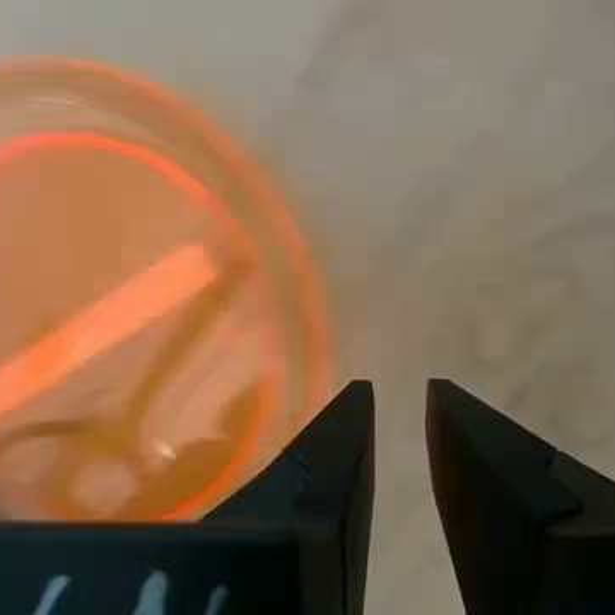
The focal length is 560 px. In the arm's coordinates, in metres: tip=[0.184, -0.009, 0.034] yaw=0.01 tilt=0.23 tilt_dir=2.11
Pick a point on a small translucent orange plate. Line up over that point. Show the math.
Small translucent orange plate: pixel (86, 291)
Going straight down, the gripper lands at: (401, 354)
Error right in the image ~ -0.096 m
Error up in the image ~ 0.017 m
Image right, in the arm's axes = (cos(yaw), sin(yaw)) = (cos(0.01), sin(0.01)) = (1.000, 0.010)
Image up, in the arm's axes = (-sin(yaw), cos(yaw)) = (-0.010, 1.000)
Move = error right * image right + error up * image up = -0.096 * (1.000, 0.010) + 0.017 * (-0.010, 1.000) = (-0.096, 0.016) m
Goal = tip + move = (0.184, -0.009) + (-0.096, 0.016) = (0.088, 0.007) m
Distance to move = sqrt((-0.096)**2 + 0.016**2) = 0.097 m
Lined up to begin with (within 0.02 m)? 0.097 >= 0.02, so no
